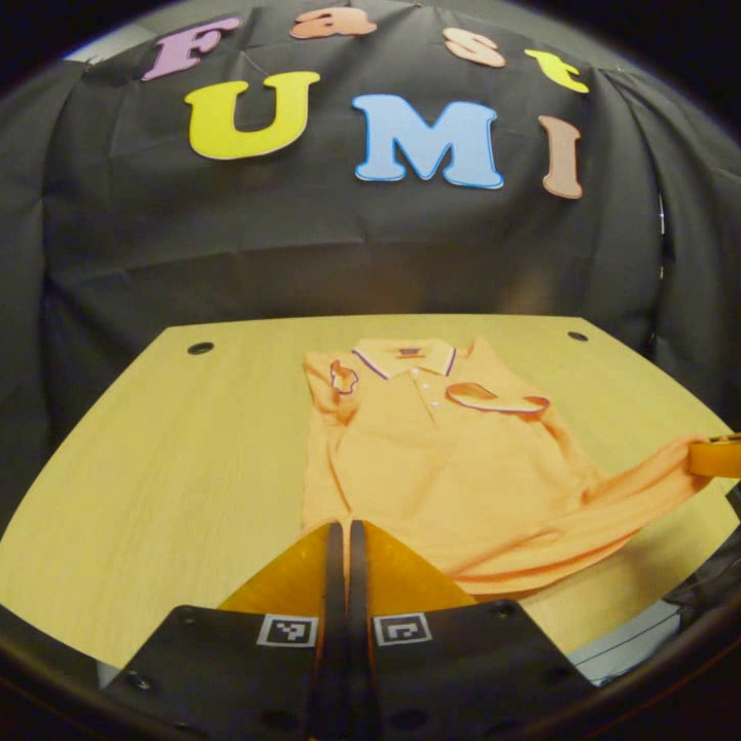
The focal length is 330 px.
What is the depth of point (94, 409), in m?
0.44
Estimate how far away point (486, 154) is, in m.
0.58
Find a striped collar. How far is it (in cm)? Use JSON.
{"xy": [382, 353], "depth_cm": 58.4}
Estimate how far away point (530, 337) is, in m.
0.66
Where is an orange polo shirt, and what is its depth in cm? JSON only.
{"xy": [447, 459], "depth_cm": 35.0}
